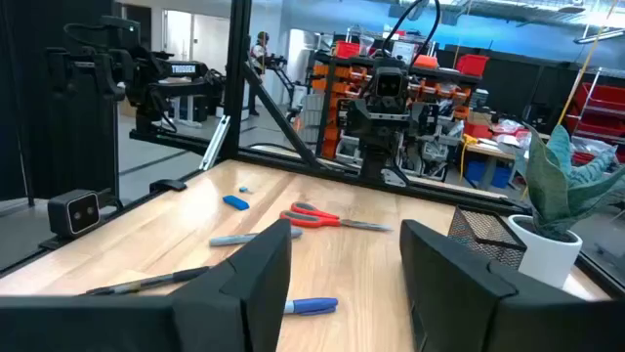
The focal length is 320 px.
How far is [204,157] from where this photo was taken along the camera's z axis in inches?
27.92

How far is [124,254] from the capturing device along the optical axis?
1.226 feet

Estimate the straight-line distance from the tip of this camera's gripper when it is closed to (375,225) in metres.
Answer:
0.454

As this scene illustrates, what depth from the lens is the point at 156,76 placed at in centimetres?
78.1

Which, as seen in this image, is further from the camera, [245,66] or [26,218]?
[26,218]

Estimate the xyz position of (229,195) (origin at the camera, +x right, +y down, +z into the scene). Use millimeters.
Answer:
(-158, 33, 587)

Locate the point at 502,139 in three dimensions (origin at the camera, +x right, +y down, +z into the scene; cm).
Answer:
(139.2, -28.1, 230.4)

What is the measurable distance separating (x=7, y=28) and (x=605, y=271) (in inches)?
101.46

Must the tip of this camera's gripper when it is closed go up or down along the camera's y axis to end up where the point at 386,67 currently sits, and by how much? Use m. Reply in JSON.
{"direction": "up", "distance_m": 0.222}

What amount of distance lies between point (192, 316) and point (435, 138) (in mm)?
2277

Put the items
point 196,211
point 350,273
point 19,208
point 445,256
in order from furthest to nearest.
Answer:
1. point 19,208
2. point 196,211
3. point 350,273
4. point 445,256

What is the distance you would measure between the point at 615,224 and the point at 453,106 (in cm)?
272.1

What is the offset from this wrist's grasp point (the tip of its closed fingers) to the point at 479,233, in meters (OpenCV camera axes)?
(0.177, 0.044, 0.244)

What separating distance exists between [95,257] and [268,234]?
368 millimetres

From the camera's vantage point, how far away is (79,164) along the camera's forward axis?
1932mm

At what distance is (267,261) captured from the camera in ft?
0.238

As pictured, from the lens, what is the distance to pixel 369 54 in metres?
2.273

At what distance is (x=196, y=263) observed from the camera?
0.379 m

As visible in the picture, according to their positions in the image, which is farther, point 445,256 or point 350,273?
point 350,273

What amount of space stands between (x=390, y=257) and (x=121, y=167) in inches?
116.03

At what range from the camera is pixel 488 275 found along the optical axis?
65 mm

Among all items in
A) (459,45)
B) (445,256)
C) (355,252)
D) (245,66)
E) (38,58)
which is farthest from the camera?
(459,45)

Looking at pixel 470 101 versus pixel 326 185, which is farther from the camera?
pixel 470 101

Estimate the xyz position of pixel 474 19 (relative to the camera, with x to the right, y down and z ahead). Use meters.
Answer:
(2.272, -2.244, 4.416)

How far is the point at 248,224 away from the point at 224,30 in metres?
5.354

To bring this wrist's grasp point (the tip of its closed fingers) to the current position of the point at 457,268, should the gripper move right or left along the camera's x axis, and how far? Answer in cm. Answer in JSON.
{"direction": "right", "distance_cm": 2.1}

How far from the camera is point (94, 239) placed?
0.392 meters
